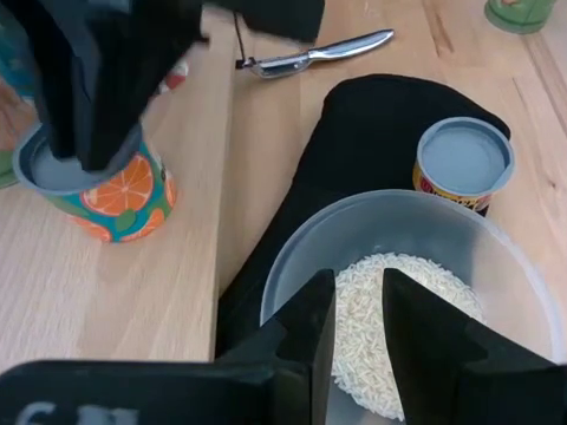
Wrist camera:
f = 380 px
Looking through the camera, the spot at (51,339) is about 221 mm away.
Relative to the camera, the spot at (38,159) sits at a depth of 218 mm.
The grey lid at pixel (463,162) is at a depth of 257 mm.
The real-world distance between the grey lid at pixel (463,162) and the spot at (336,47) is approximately 189 mm.
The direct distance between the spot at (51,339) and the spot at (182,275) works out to 76 mm.
